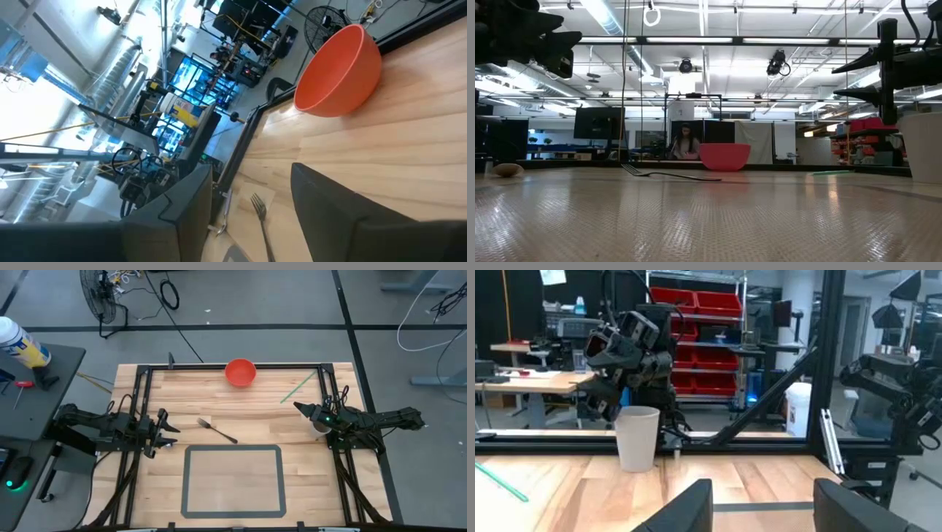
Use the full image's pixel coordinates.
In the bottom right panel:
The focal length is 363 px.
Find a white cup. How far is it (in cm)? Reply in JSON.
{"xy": [637, 439], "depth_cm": 63.8}
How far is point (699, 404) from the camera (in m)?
4.31
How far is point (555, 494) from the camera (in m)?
0.56
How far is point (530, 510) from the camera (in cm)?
50.4
